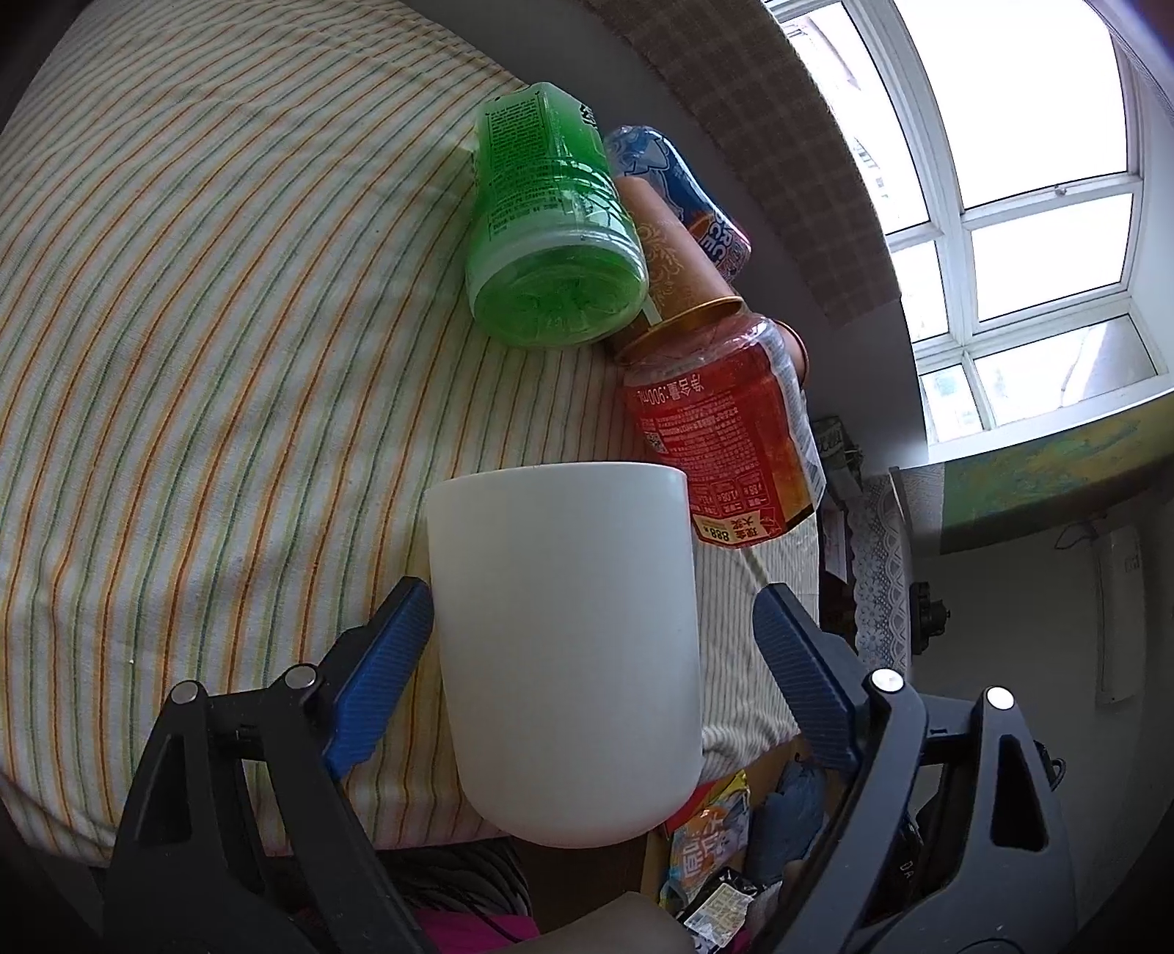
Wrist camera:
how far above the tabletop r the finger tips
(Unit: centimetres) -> 3.5 cm
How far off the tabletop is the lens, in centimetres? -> 12.6 cm
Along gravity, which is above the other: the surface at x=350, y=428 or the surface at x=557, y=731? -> the surface at x=557, y=731
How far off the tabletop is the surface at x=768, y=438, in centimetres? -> 6.7 cm
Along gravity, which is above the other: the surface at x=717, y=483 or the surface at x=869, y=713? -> the surface at x=869, y=713
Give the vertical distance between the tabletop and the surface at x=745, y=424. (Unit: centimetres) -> 6.2 cm
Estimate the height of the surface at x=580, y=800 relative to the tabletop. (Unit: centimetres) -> 5.6 cm
